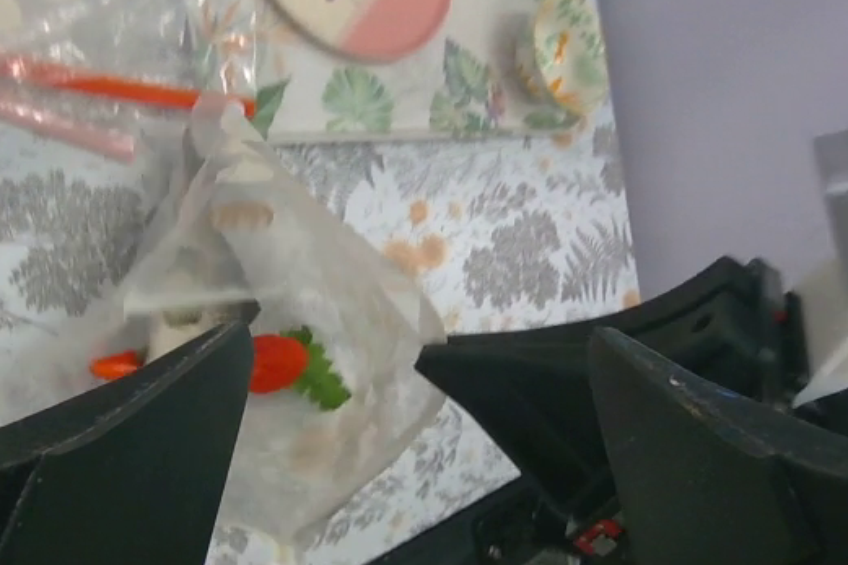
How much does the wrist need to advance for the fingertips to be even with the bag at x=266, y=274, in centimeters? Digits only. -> 11.4
